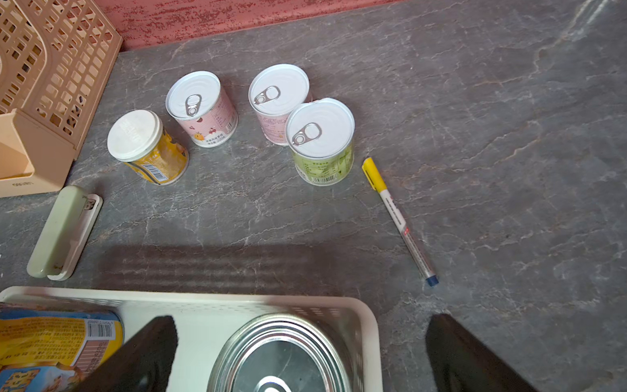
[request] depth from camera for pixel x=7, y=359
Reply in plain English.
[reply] I'd say 18.7 centimetres.
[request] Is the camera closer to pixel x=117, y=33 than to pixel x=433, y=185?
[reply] No
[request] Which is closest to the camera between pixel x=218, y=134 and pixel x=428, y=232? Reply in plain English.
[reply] Pixel x=428, y=232 is nearer.
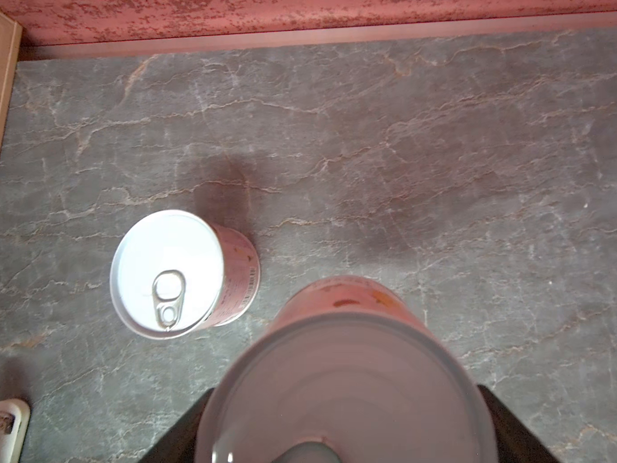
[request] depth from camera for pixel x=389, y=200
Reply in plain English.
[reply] I'd say 23.9 centimetres.
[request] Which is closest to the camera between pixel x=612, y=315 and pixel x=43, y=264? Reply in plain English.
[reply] Pixel x=612, y=315 is nearer.
